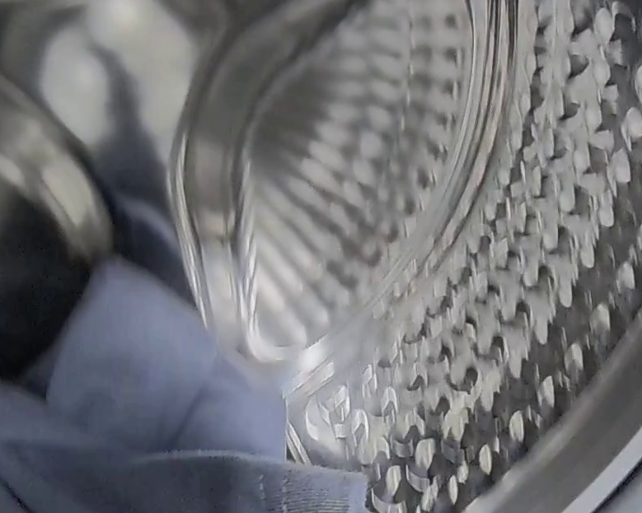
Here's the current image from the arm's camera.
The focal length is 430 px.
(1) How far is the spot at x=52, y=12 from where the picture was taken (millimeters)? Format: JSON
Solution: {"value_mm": 186}
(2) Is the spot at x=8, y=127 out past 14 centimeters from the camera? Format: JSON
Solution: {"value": true}
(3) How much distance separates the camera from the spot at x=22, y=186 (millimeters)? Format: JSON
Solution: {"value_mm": 211}
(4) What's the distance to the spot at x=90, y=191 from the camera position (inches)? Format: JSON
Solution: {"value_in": 8.8}
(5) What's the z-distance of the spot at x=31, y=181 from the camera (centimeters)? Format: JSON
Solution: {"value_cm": 21.2}
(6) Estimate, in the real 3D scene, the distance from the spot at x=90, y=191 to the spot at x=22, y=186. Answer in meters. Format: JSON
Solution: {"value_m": 0.038}
